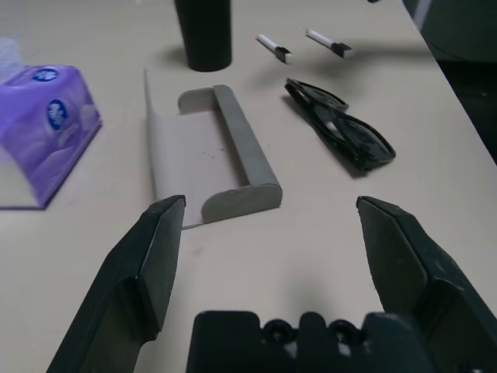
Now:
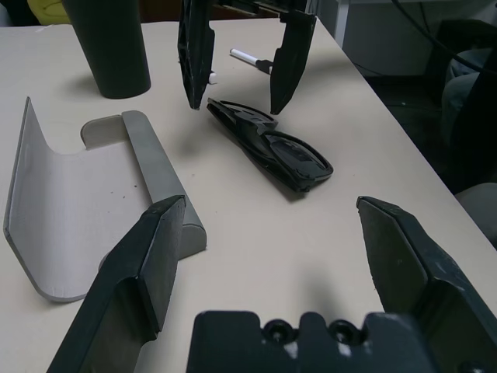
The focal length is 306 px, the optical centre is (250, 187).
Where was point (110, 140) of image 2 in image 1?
[201, 108]
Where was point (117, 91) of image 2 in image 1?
[204, 65]
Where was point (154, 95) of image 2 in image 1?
[237, 70]
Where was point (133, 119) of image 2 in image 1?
[223, 92]
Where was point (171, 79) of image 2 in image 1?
[250, 56]
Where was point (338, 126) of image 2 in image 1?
[407, 115]
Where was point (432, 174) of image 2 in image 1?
[494, 169]
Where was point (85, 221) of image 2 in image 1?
[183, 173]
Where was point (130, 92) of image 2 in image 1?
[215, 66]
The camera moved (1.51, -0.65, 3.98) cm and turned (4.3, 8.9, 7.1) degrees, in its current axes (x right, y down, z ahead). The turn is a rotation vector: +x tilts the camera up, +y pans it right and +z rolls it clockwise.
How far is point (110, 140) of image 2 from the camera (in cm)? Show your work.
Match in image 1: (201, 108)
Lens distortion: small
With the camera's turn undone = (201, 108) rotated by (-4.3, -8.9, -7.1) degrees = (144, 139)
Disparity in x = 144 − 110 = 34 px
Pixels from centre = 144 − 250 = -106 px
Depth = (focal length × move right − pixels from centre × move ahead) / disparity = (306 × 1.51 − (-106) × 3.98) / 34 = (462.06 − (-421.88)) / 34 = 883.94 / 34 = 26.0 cm
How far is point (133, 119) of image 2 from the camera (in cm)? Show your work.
Match in image 1: (223, 92)
Lens distortion: small
With the camera's turn undone = (223, 92) rotated by (-4.3, -8.9, -7.1) degrees = (165, 121)
Disparity in x = 165 − 133 = 32 px
Pixels from centre = 165 − 250 = -85 px
Depth = (focal length × move right − pixels from centre × move ahead) / disparity = (306 × 1.51 − (-85) × 3.98) / 32 = (462.06 − (-338.3)) / 32 = 800.36 / 32 = 25.0 cm
